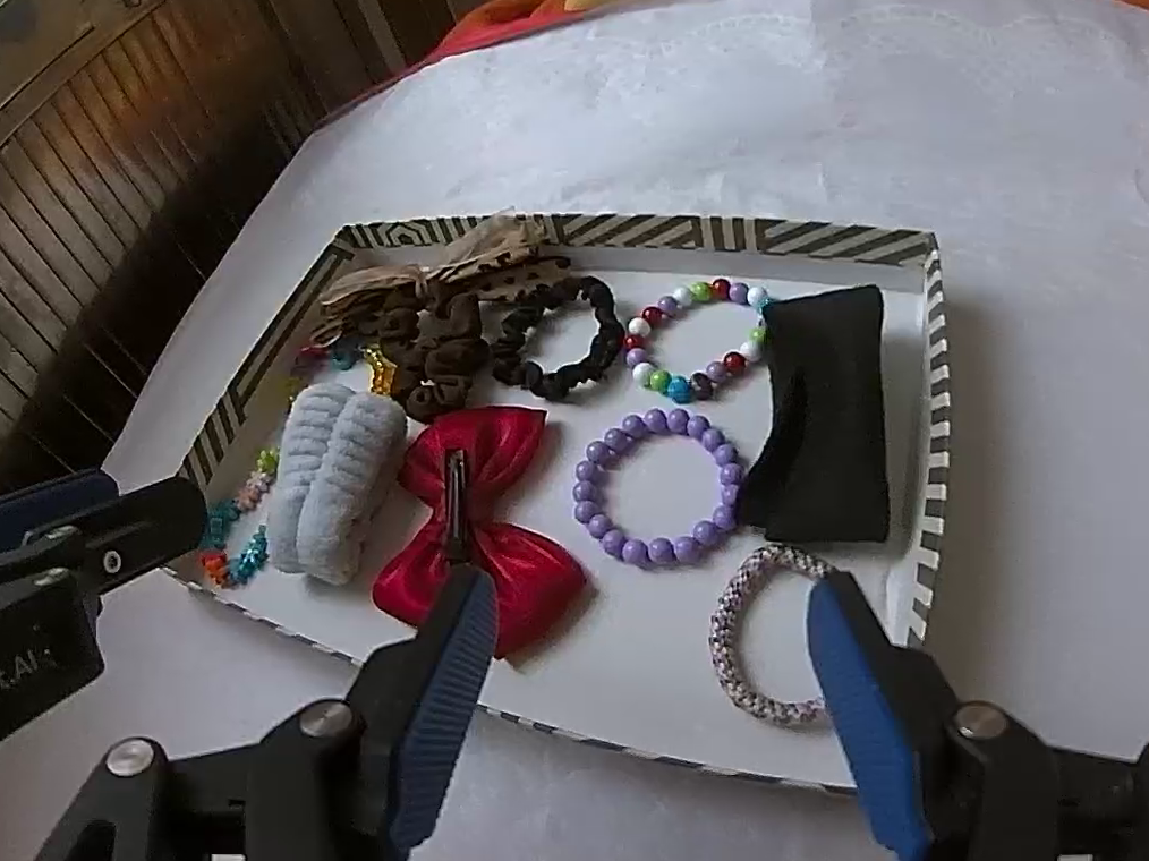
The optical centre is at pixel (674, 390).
Using a camera-centered coordinate system with x forward, y right, z up, where is the red bow clip, in metres?
(0.279, -0.071, -0.019)
What would the coordinates of the black scrunchie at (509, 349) be in the camera's reference frame (x forward, y right, z up), in metres?
(0.322, -0.064, 0.026)
